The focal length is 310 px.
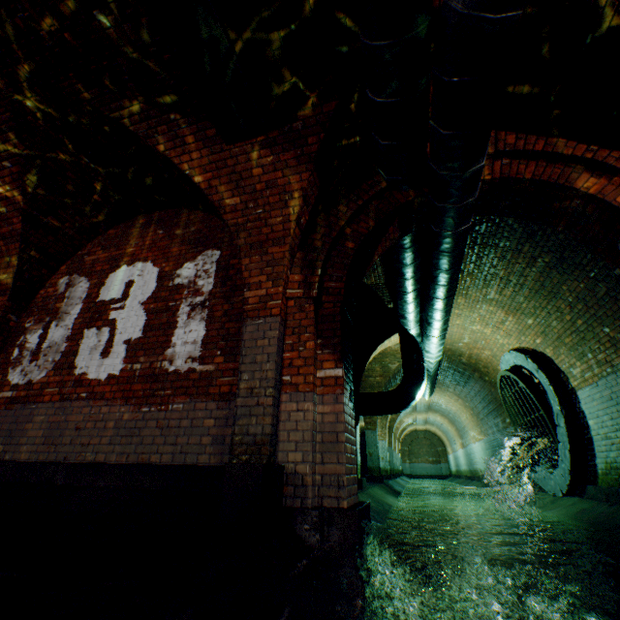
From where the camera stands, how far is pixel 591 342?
540cm

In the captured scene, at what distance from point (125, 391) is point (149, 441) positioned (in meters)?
0.82

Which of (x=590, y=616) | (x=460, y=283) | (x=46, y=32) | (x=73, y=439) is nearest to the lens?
(x=590, y=616)

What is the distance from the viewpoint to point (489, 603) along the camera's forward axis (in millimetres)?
2377

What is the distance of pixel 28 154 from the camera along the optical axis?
4480 millimetres

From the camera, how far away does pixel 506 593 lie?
2576 millimetres

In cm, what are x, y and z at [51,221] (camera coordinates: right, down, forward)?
(-437, -150, 525)

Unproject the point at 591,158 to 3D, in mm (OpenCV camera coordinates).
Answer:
(3110, -1675, 3426)

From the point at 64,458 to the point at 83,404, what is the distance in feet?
2.14

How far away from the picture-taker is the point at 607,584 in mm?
2838

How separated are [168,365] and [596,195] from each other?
536 cm

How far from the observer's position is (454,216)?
407 centimetres

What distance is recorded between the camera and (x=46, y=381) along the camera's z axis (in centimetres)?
452

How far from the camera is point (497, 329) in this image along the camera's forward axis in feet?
27.1

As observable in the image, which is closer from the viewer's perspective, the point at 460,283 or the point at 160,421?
the point at 160,421

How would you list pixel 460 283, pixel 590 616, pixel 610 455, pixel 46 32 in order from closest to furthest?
pixel 590 616 → pixel 46 32 → pixel 610 455 → pixel 460 283

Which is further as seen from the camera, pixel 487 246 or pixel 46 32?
pixel 487 246

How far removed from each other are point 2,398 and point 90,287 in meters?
2.02

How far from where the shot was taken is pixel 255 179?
3.98m

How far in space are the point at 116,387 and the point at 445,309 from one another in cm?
597

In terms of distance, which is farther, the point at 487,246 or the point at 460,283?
the point at 460,283

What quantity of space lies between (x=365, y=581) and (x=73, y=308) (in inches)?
217

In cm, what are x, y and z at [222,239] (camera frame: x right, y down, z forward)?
(-135, -108, 477)
